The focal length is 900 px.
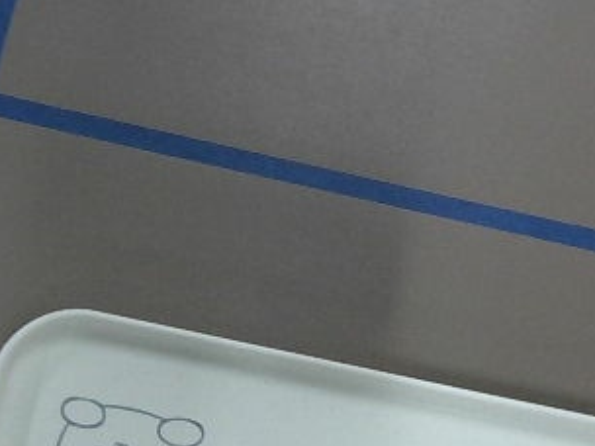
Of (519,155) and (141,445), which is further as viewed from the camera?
(519,155)

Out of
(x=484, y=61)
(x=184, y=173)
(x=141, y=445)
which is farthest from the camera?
(x=484, y=61)

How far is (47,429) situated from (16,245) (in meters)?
0.083

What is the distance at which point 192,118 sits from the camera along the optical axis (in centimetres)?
42.0

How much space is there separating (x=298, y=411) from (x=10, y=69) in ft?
0.668

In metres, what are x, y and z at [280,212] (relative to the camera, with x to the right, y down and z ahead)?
(-0.008, -0.005, 0.418)

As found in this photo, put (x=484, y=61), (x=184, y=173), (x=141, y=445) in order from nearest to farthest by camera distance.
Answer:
(x=141, y=445), (x=184, y=173), (x=484, y=61)

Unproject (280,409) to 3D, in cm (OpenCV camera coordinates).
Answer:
(-0.7, 8.3, 39.8)

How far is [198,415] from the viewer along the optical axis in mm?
393

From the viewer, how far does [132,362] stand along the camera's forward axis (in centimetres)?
39.2

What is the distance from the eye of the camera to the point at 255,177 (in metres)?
0.419

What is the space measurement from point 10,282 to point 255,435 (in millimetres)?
128

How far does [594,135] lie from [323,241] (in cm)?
14.2

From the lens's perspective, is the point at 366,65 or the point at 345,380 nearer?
the point at 345,380

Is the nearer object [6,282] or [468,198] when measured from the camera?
[6,282]

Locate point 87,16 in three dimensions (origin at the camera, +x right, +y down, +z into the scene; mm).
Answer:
(-98, -96, 423)

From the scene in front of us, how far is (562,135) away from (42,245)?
0.822 ft

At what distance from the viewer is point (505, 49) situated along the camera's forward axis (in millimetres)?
446

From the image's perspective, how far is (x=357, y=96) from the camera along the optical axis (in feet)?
1.419

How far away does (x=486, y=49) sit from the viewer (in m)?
0.445

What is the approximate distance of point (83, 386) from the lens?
1.269 ft

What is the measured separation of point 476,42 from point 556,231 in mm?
99

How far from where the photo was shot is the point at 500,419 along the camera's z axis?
0.409 metres
